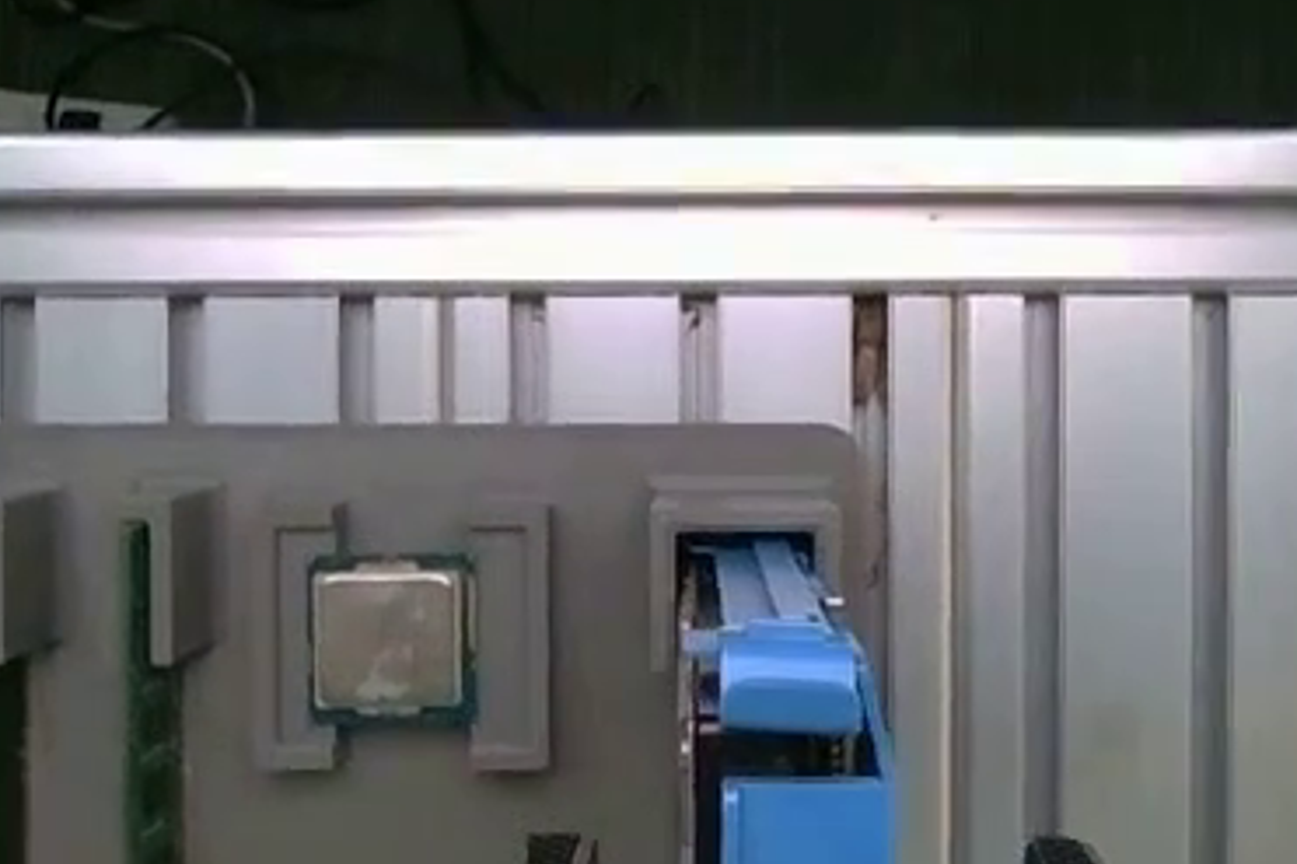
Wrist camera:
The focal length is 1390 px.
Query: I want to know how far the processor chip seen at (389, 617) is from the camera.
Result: 11.9 in.
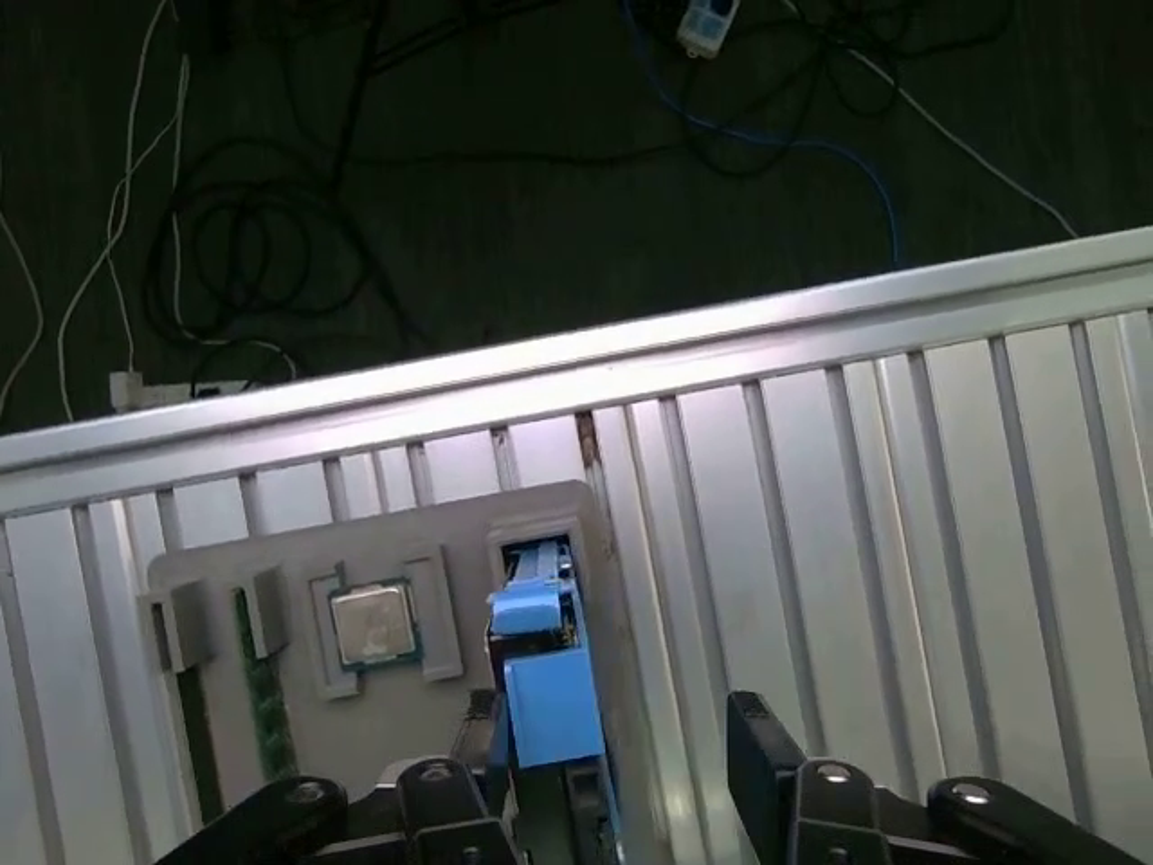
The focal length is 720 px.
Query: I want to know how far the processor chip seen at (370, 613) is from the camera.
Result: 12.3 in.
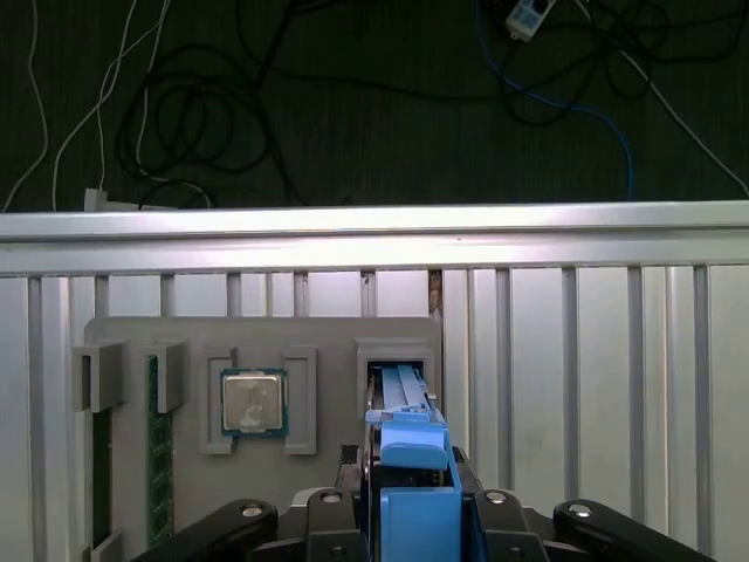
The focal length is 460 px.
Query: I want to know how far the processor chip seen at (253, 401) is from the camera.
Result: 10.2 in.
